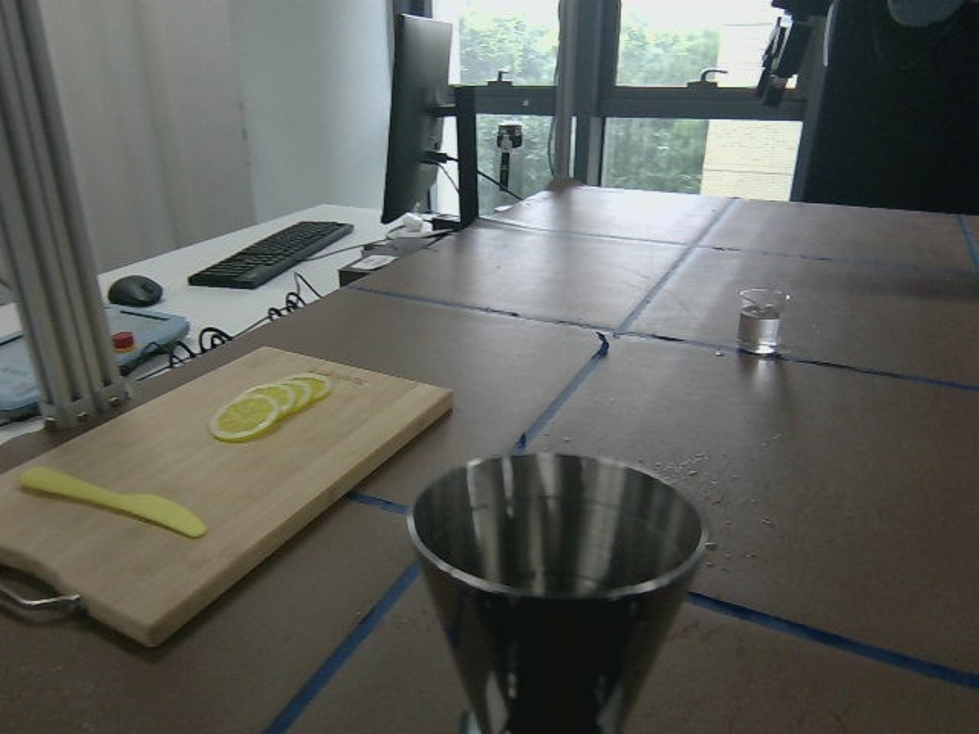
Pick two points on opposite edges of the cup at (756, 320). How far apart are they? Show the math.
True size ~ 4.3 cm
Edge pixels: (740, 320), (779, 321)
Size in the image = sqrt((779 - 740)**2 + (321 - 320)**2) = 39 px
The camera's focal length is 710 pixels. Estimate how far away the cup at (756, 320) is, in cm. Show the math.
Distance from the camera = focal length * true size / size in the image = 710 * 4.3 / 39 = 78.3 cm
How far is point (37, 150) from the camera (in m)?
0.550
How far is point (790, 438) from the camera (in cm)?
61.7
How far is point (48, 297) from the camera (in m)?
0.596
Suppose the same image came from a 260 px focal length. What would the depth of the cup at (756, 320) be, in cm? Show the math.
Distance from the camera = focal length * true size / size in the image = 260 * 4.3 / 39 = 28.7 cm
